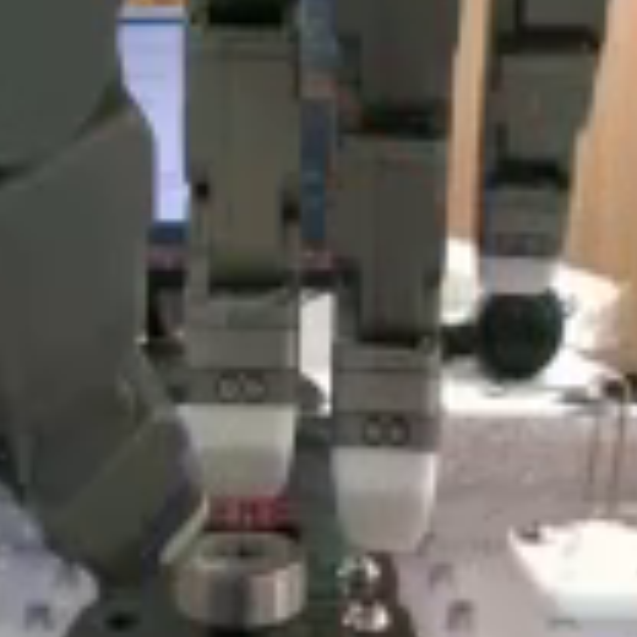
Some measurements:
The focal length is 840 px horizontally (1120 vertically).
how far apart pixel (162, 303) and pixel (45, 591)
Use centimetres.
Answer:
~94.7 centimeters
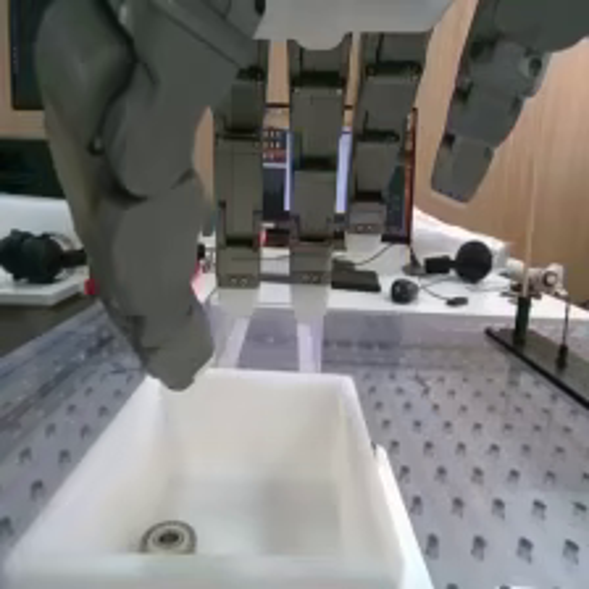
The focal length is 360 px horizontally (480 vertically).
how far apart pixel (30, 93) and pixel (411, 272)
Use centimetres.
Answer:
~137.6 centimeters
